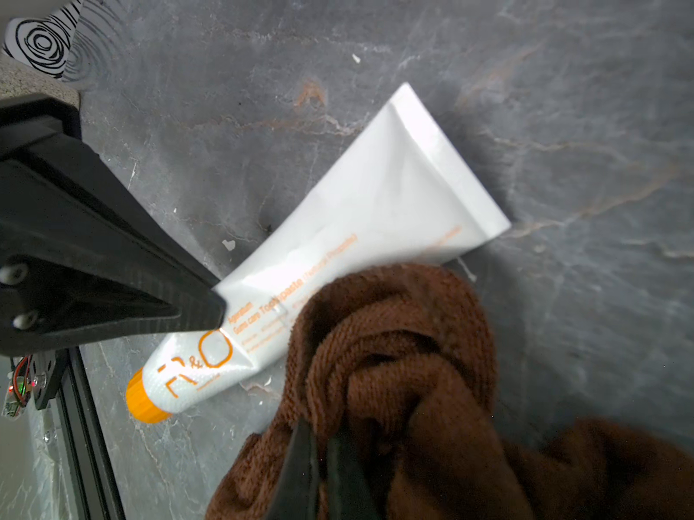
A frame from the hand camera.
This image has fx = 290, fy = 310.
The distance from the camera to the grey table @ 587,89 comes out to 86 mm.
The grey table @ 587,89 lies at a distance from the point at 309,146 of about 97 mm.
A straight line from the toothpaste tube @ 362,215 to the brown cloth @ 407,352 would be 39 mm long.
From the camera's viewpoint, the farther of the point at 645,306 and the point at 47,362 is the point at 47,362.
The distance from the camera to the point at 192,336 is 116 mm.
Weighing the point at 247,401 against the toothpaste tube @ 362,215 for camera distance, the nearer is the toothpaste tube @ 362,215.
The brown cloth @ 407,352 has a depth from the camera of 82 mm.
